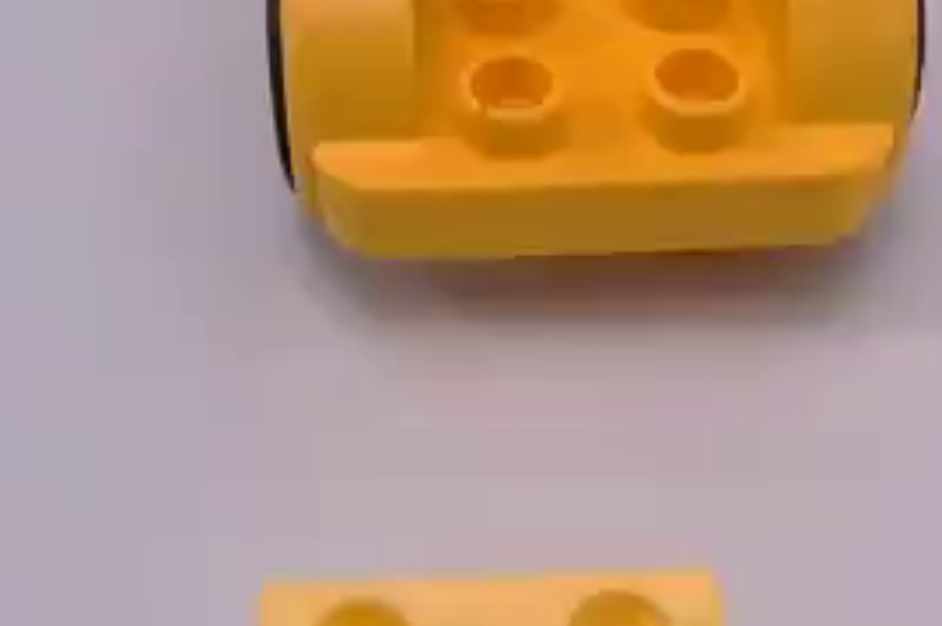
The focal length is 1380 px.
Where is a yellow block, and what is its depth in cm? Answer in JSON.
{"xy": [639, 50], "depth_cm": 12.6}
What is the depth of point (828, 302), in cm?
13.5
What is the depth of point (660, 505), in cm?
12.1
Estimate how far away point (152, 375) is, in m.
0.13
